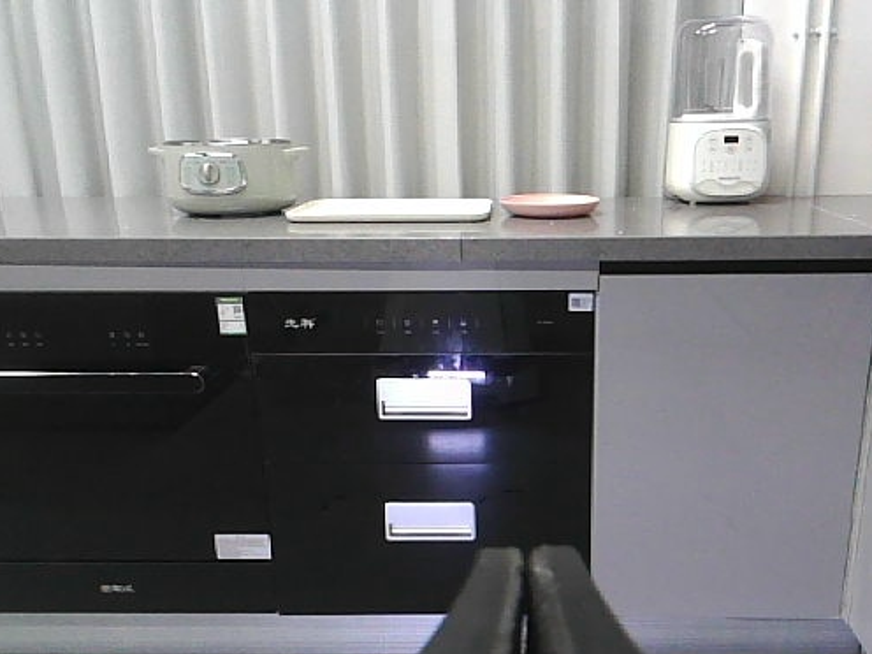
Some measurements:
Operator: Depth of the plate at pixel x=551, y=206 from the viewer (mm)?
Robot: ~1600 mm.
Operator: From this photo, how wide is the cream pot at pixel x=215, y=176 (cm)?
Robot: ~13.3 cm.
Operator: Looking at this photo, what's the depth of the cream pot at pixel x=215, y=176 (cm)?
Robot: ~159.6 cm.
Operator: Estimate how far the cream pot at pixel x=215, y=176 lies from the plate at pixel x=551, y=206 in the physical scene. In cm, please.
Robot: ~61.5 cm.
